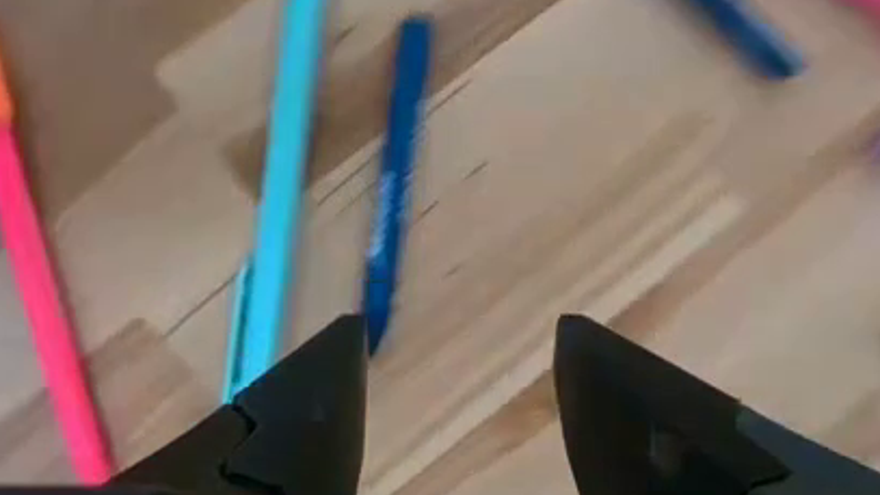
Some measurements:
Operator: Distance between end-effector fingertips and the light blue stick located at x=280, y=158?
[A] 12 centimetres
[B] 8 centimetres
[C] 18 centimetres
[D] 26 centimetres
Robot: [B]
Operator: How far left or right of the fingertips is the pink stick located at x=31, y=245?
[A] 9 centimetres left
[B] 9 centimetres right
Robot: [A]
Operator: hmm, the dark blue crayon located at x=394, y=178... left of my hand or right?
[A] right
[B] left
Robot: [B]
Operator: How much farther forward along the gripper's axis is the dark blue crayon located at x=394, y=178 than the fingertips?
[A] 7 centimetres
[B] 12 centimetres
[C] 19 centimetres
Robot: [A]
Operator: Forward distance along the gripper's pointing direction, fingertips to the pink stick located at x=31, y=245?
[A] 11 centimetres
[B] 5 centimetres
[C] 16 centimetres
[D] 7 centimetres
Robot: [B]
